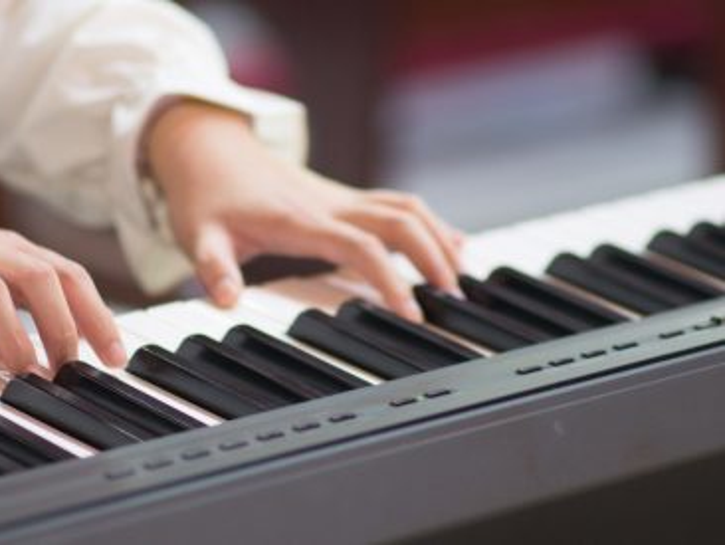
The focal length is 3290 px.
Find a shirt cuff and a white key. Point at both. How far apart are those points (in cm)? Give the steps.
Shirt cuff: at (147, 193), depth ≈ 187.0 cm
White key: at (260, 324), depth ≈ 165.1 cm
Offset in the image plane ≈ 9.2 cm
Depth offset = 187.0 - 165.1 = 21.9 cm
Total distance = √(offset in the image plane² + depth offset²) = √(9.2² + 21.9²) = 23.8 cm
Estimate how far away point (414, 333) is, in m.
1.63
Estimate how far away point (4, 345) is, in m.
1.55
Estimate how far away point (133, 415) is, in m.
1.51
